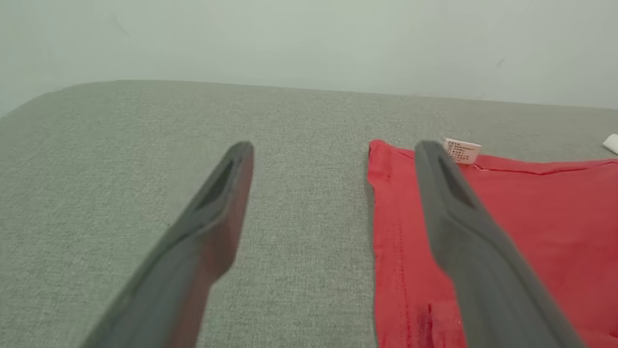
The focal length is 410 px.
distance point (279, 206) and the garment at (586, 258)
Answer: 19.7 cm
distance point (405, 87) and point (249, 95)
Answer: 29.3 cm
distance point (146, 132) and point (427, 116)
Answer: 26.7 cm
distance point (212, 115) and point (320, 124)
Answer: 10.6 cm
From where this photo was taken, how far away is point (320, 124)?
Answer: 37.7 cm
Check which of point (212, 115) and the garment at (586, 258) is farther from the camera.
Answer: point (212, 115)
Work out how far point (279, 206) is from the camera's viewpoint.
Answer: 28.0 cm
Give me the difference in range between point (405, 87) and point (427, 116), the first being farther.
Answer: 23.0 cm
